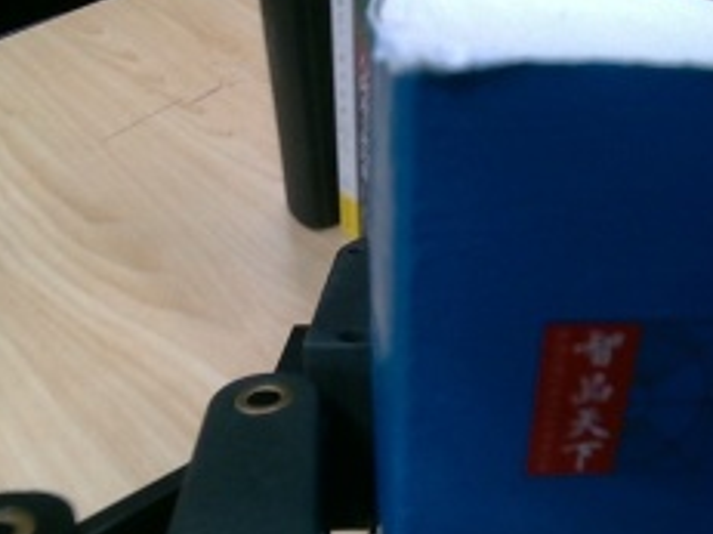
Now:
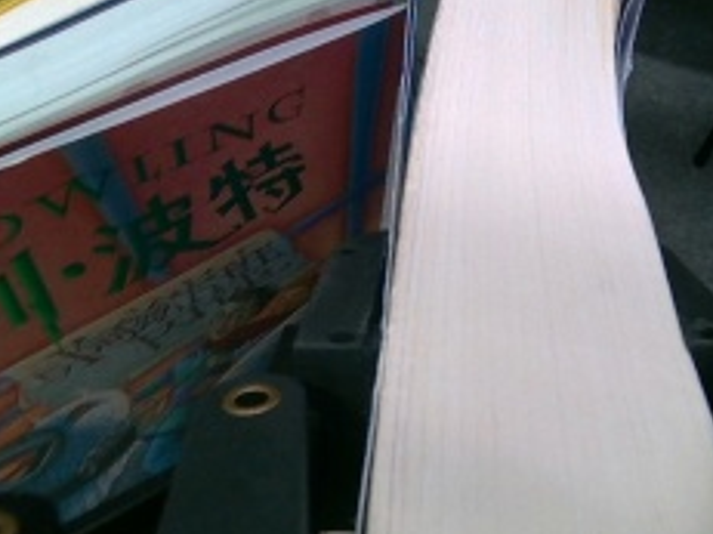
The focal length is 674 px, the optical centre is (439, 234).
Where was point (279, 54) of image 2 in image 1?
out of view
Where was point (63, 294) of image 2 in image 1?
out of view
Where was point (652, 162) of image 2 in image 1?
out of view
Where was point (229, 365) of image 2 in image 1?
hidden
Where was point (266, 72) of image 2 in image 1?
out of view
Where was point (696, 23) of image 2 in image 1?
out of view
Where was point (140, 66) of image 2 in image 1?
out of view
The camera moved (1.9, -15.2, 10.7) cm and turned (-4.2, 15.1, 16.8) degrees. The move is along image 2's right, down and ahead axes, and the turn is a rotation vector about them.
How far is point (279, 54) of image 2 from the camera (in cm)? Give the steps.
Match in image 1: out of view, so can't triangulate
Depth ~ 13.6 cm
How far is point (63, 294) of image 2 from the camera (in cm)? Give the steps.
Match in image 1: out of view, so can't triangulate
Depth ~ 14.0 cm
